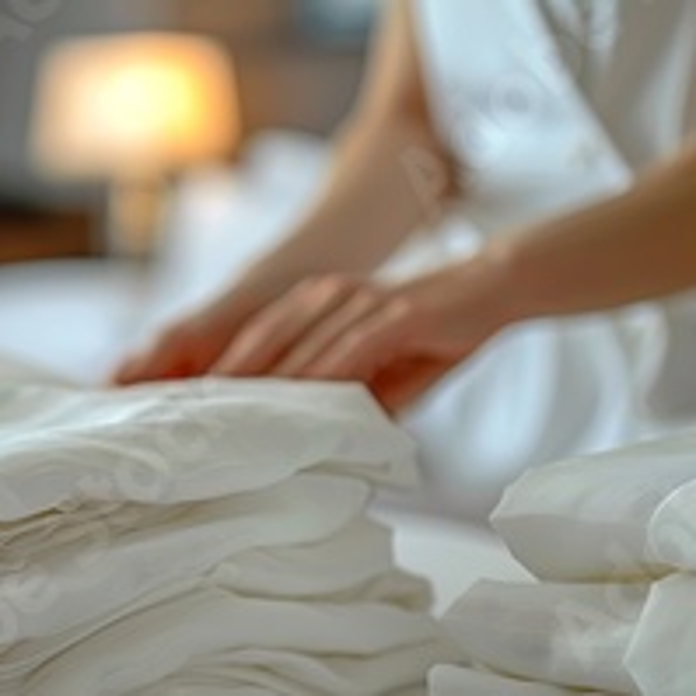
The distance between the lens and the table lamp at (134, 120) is 4.75 m.
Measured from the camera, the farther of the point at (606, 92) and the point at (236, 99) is the point at (236, 99).
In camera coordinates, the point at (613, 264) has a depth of 1.70 m.
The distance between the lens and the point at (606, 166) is 2.14 m.
